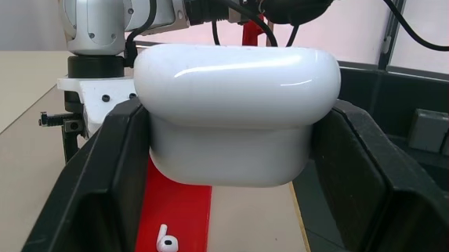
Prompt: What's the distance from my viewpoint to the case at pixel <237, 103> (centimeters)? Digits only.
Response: 7.7

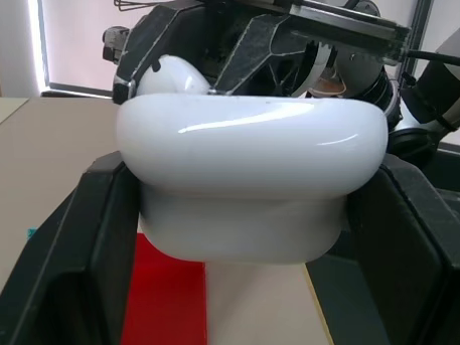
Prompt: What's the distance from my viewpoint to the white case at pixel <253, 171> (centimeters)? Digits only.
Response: 7.5

